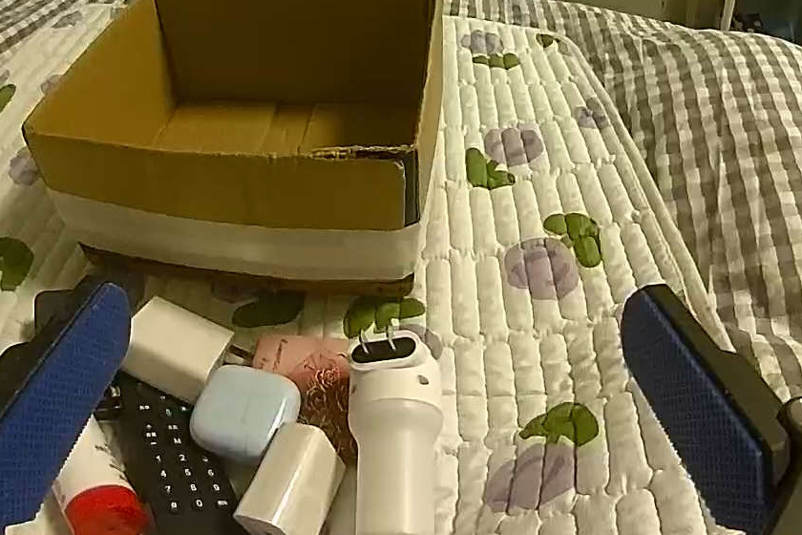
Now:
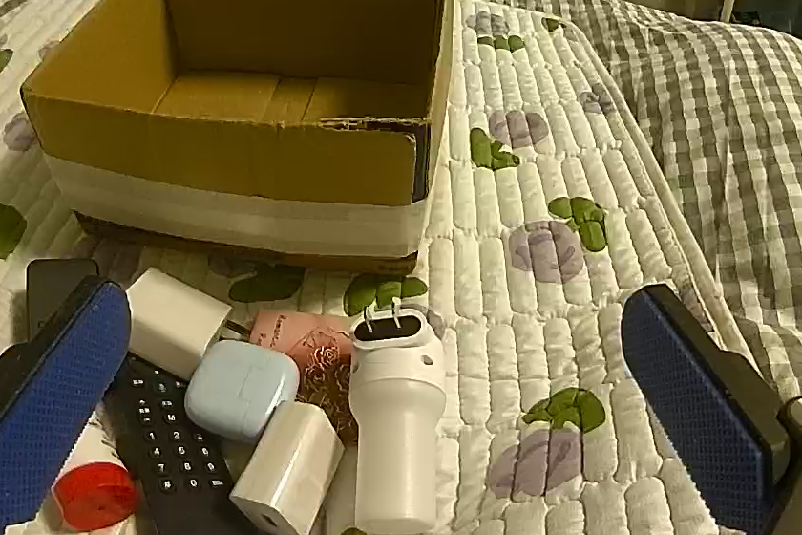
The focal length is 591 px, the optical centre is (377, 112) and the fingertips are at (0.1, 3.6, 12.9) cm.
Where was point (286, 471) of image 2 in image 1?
[287, 490]
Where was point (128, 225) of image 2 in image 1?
[131, 256]
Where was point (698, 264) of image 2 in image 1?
[691, 276]
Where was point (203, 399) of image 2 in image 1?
[208, 423]
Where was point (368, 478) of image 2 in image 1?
[367, 495]
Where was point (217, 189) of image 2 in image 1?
[215, 219]
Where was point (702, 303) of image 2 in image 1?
[695, 313]
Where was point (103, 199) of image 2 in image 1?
[106, 230]
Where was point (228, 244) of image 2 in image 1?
[228, 271]
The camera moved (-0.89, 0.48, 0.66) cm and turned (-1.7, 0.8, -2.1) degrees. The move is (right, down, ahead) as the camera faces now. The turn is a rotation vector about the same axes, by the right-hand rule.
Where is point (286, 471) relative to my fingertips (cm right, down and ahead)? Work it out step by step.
Same point in image 1: (287, 490)
Lens distortion: too large to triangulate
Depth by eye ≈ 19.5 cm
Right of the camera ≈ -3.5 cm
Down from the camera ≈ 13.8 cm
From the fingertips = (right, down, depth) - fingertips = (-3.5, 13.8, 19.5) - (0.1, 3.6, 12.9) = (-3.6, 10.2, 6.6) cm
Between the fingers? no
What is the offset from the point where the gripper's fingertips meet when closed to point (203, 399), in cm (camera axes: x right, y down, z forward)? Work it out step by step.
Same point in image 1: (208, 423)
Lens distortion: too large to triangulate
Depth by eye ≈ 23.0 cm
Right of the camera ≈ -7.7 cm
Down from the camera ≈ 12.7 cm
From the fingertips = (right, down, depth) - fingertips = (-7.7, 12.7, 23.0) - (0.1, 3.6, 12.9) = (-7.8, 9.1, 10.1) cm
Between the fingers? no
